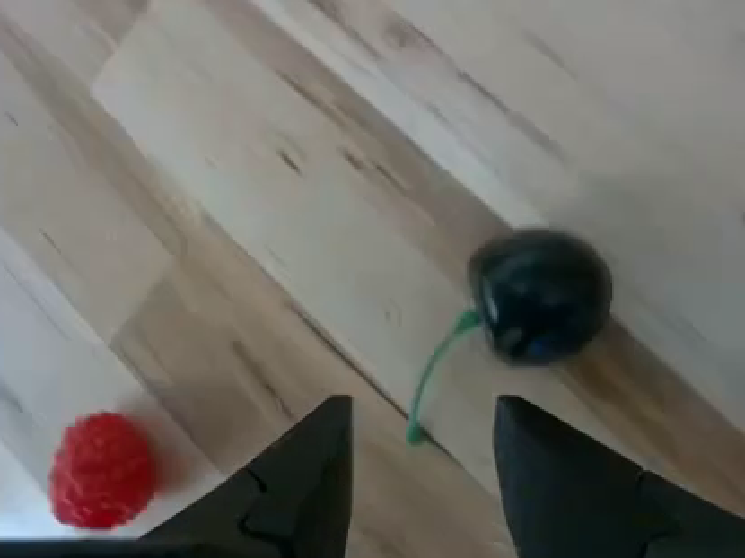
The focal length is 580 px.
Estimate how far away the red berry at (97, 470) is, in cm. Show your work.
Physical size ≈ 2.3 cm
Edges: (51, 470), (155, 470)
Size in the image = 155 - 51 = 104 px
Distance = focal length × physical size / size in the image = 580 × 2.3 / 104 = 12.8 cm
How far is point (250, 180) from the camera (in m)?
0.14
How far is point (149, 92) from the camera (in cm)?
14.6
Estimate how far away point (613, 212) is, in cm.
11.7
